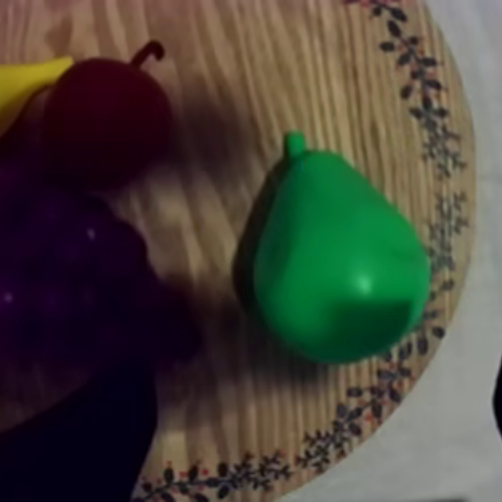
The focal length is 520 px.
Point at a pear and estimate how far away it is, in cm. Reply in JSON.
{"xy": [341, 267], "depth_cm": 18.0}
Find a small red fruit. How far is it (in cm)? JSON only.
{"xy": [107, 118], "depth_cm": 16.4}
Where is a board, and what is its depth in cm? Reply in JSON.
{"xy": [222, 82], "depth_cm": 22.1}
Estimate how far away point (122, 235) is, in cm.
17.8
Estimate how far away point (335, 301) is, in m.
0.18
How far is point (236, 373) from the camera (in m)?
0.23
